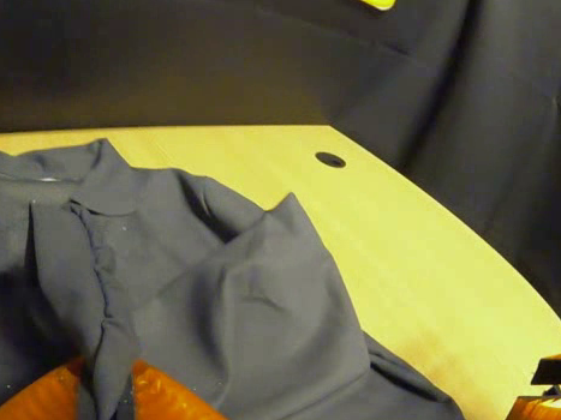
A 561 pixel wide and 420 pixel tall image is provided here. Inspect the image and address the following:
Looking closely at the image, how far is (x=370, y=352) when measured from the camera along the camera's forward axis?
0.293 m

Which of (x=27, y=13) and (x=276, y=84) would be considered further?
(x=276, y=84)

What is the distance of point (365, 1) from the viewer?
56.7cm

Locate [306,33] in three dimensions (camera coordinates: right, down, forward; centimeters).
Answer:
(6.6, -30.2, 55.0)

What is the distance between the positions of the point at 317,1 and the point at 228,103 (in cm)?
23.7

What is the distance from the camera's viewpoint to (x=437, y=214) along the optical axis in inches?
24.52

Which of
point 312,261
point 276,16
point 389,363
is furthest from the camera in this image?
point 276,16

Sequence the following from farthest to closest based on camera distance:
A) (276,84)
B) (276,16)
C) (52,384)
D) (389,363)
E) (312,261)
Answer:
(276,84), (276,16), (312,261), (389,363), (52,384)

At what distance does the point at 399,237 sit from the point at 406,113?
1.408ft

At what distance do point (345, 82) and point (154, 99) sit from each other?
381 millimetres

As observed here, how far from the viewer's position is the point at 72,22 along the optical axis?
1.096 feet

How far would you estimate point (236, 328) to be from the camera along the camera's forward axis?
0.858 ft

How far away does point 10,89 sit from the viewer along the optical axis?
0.353 m

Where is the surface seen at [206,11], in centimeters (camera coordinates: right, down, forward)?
(-7.0, -28.2, 42.4)

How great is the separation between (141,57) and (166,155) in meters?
0.152

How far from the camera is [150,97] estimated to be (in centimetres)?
49.0

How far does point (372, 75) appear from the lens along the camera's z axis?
2.403 feet

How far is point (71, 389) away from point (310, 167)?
1.747ft

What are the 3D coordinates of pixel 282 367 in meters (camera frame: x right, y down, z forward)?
(0.011, 0.120, 0.248)

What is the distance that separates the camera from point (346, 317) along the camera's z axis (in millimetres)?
302

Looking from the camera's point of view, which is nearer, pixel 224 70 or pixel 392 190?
pixel 224 70

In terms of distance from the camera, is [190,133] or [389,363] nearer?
[389,363]

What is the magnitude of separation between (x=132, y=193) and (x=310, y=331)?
0.748 ft
